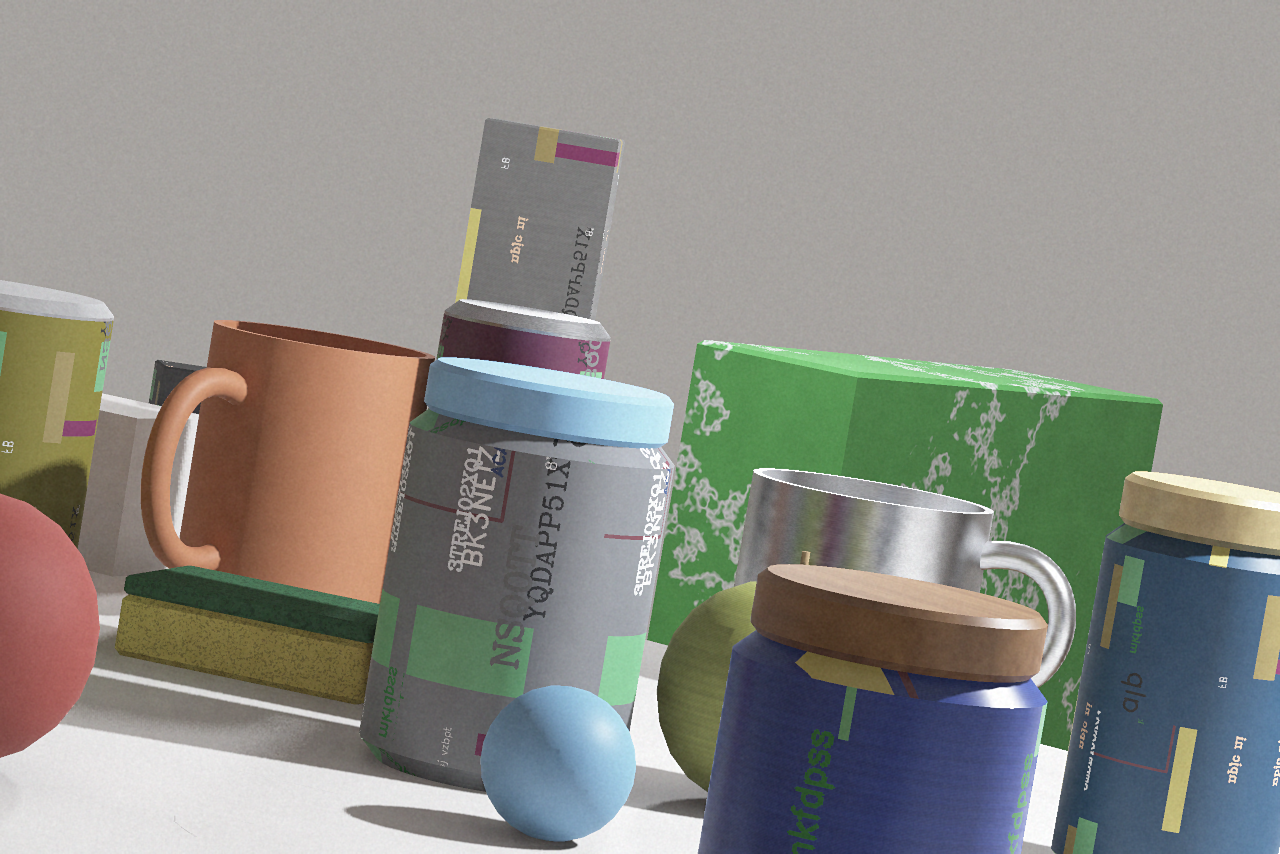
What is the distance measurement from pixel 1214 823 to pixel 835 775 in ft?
0.94

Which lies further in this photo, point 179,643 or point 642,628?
point 179,643

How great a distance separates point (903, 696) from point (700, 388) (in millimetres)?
2402

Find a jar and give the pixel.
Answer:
[876, 719]

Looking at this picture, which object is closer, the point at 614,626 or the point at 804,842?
the point at 804,842

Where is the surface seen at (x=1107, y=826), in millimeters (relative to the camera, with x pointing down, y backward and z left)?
(116, -1242, -136)

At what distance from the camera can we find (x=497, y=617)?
48.33 inches

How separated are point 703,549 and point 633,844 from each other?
7.143ft

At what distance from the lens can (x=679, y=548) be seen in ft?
11.10

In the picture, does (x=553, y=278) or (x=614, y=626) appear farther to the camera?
(x=553, y=278)

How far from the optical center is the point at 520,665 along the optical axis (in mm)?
1229

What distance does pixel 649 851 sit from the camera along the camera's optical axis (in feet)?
3.89

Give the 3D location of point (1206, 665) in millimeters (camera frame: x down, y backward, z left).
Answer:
(69, -1230, -164)

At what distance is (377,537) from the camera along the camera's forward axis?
57.88 inches

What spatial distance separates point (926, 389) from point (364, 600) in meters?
1.92

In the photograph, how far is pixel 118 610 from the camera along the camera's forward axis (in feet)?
4.88

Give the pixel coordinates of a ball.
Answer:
(558,763)

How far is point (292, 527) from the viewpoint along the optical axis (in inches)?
57.30

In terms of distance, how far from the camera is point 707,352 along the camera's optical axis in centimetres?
337.3
